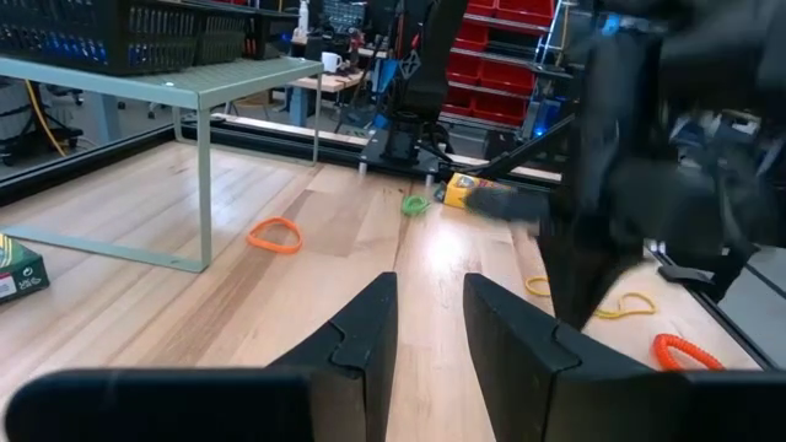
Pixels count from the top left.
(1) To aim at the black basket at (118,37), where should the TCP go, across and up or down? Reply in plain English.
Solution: The in-plane displacement between the gripper axis and the black basket at (118,37) amounts to 7.8 inches left and 3.3 inches up.
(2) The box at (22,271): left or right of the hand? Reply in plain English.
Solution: Relative to the end effector, the box at (22,271) falls on the left.
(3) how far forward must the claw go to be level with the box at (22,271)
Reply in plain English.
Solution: The fingertips would come level with the box at (22,271) after a forward move of 6.0 inches.
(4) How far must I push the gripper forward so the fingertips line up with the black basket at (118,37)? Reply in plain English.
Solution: The fingertips would come level with the black basket at (118,37) after a forward move of 7.7 inches.
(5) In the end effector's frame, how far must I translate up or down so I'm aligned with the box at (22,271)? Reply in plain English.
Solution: The gripper's vertical error to the box at (22,271), expressed in its own frame, is 2.8 inches down.
